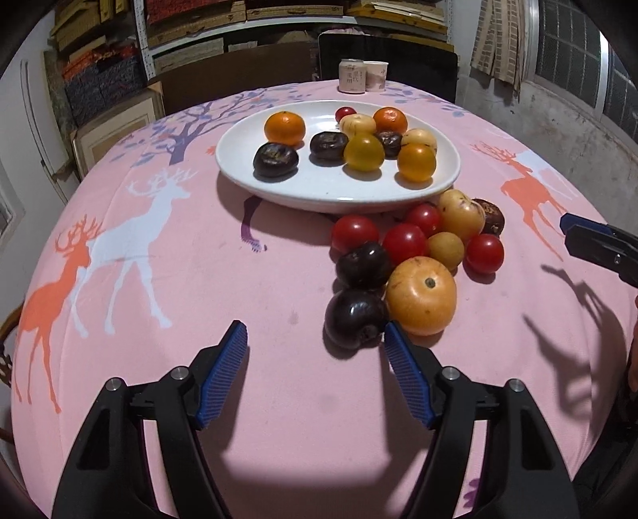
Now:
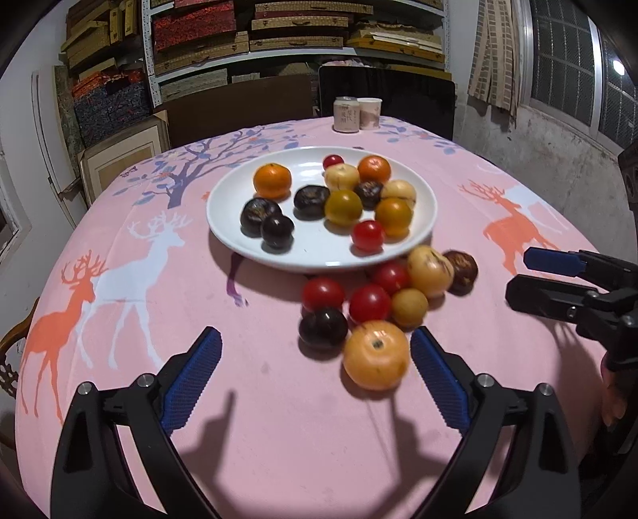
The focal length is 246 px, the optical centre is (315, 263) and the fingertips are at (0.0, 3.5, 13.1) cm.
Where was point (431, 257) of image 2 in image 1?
[464, 200]
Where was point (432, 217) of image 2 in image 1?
[456, 165]
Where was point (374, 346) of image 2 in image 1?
[426, 284]
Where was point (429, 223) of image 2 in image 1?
[454, 170]
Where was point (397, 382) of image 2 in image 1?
[444, 327]
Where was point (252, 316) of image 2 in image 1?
[272, 261]
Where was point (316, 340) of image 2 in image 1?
[354, 280]
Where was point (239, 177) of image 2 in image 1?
[249, 126]
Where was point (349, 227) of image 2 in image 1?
[370, 172]
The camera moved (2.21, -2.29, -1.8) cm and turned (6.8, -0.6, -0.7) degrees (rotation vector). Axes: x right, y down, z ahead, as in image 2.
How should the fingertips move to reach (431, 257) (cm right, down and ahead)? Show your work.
In image 1: (464, 200)
Lens distortion: too large to triangulate
Estimated depth ≈ 17.3 cm
Right of the camera ≈ 8.9 cm
Down from the camera ≈ -0.4 cm
Offset = (right, down, depth) − fingertips = (8.9, -0.4, 17.3) − (0.0, 3.5, 13.1) = (8.9, -3.9, 4.2) cm
Between the fingers? no
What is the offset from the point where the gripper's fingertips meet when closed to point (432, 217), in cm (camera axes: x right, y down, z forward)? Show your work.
In image 1: (456, 165)
Lens distortion: too large to triangulate
Estimated depth ≈ 21.6 cm
Right of the camera ≈ 11.3 cm
Down from the camera ≈ -4.4 cm
Offset = (right, down, depth) − fingertips = (11.3, -4.4, 21.6) − (0.0, 3.5, 13.1) = (11.3, -7.9, 8.5) cm
Between the fingers? no
